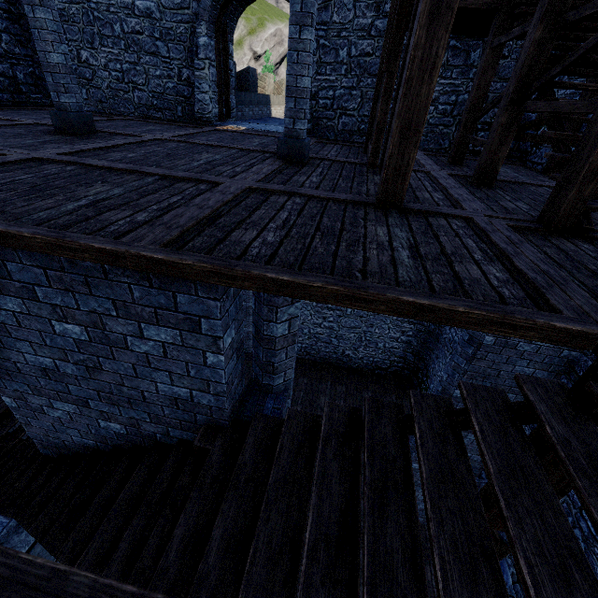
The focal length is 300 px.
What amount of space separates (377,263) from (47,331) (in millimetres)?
3098

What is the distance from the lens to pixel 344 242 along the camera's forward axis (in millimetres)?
2578

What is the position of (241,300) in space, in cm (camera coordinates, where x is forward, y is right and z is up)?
(278, -53, -1)

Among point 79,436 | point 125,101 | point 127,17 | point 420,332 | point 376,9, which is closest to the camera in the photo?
point 79,436

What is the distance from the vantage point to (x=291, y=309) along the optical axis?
298 centimetres

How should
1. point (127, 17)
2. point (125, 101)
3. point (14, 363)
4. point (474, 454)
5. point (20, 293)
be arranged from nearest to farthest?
point (20, 293), point (14, 363), point (474, 454), point (127, 17), point (125, 101)

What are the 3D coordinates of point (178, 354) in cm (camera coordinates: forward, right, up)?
(266, -107, -49)

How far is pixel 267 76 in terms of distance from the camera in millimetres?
16328

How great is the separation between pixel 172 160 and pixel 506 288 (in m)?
4.92

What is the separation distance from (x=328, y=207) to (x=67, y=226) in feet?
7.99

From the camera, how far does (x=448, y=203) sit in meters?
4.03

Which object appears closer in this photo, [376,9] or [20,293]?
[20,293]

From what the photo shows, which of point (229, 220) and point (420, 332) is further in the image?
point (420, 332)

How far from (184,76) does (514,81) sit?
942cm

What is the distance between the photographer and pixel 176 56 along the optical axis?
9.34 metres

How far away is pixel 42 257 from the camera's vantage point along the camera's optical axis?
7.69 feet

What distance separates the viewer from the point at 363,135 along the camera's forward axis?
9531mm

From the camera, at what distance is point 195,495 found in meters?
2.58

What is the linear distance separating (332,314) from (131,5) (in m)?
12.3

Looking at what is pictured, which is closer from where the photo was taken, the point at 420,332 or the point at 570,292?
the point at 570,292

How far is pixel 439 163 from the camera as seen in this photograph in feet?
23.2

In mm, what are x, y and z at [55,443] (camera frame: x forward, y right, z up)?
(4156, -3383, -2007)

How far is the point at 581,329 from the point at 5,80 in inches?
577
